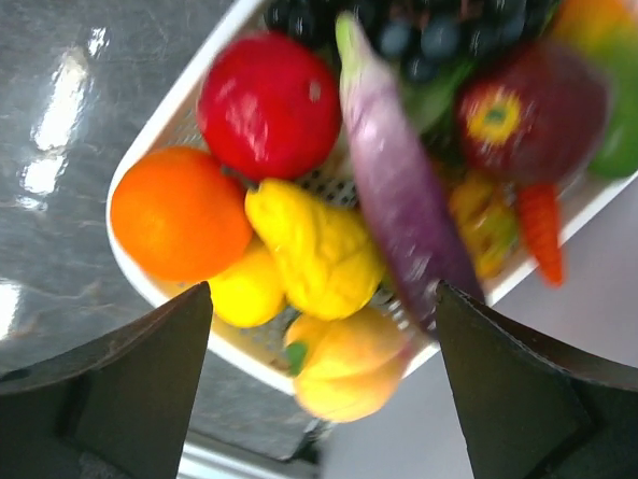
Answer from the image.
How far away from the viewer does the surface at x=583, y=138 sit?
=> 7.6 inches.
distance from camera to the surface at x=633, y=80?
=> 9.0 inches.
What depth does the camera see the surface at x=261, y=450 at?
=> 17.5 inches.
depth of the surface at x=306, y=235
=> 8.6 inches.
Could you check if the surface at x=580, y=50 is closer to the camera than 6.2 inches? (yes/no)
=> No.
